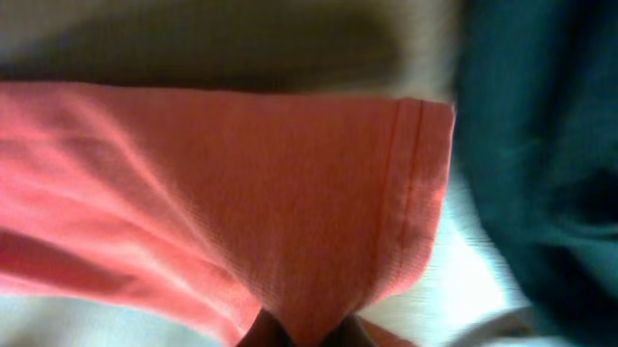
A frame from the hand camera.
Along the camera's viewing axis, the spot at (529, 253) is 133 millimeters out.
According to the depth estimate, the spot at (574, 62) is 96 millimeters from the camera.
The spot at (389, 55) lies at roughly 113 millimeters from the camera.
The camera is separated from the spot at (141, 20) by 129 millimeters.
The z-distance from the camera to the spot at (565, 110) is 102 millimeters.
